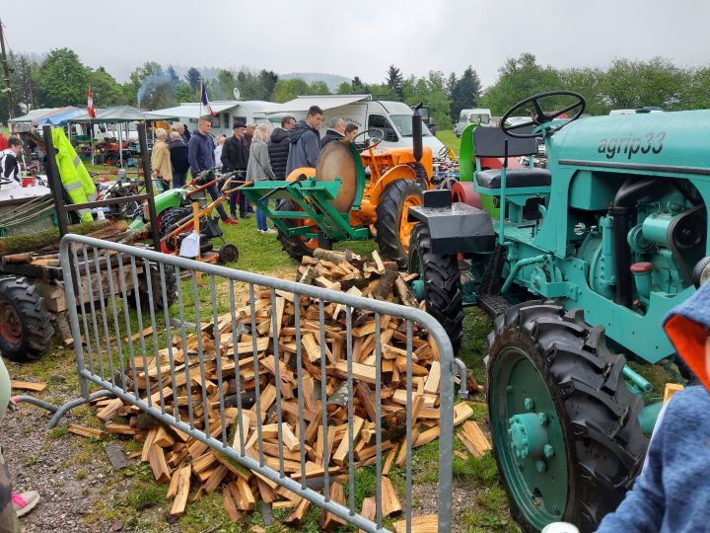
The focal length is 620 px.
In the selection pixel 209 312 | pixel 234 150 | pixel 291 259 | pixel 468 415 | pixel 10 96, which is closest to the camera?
pixel 468 415

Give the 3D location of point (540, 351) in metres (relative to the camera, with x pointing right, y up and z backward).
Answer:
(0.82, -0.38, -2.77)

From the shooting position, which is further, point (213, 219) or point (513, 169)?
point (213, 219)

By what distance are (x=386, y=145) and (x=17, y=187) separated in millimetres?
12388

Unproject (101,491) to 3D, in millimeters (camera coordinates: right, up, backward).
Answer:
(-1449, -1280, -3561)

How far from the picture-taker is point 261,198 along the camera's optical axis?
7926mm

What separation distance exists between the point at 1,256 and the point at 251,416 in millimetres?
3556

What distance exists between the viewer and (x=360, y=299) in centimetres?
238

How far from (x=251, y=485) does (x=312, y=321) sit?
4.80 feet

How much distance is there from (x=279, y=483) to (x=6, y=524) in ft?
3.97

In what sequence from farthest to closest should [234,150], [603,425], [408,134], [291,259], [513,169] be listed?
[408,134], [234,150], [291,259], [513,169], [603,425]

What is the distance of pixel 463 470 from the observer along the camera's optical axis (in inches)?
141

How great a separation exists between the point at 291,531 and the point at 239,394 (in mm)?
774

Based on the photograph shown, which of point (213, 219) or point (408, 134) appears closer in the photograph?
point (213, 219)

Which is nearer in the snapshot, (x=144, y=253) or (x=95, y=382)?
(x=144, y=253)

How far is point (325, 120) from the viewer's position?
82.0ft

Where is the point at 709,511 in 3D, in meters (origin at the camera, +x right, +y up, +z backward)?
(0.63, -0.44, -1.11)

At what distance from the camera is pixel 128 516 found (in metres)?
3.33

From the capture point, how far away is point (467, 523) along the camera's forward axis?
3.17 meters

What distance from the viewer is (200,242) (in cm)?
871

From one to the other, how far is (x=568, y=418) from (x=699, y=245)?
1101 mm

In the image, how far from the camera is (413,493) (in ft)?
11.4

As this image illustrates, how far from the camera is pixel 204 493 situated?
3508 mm
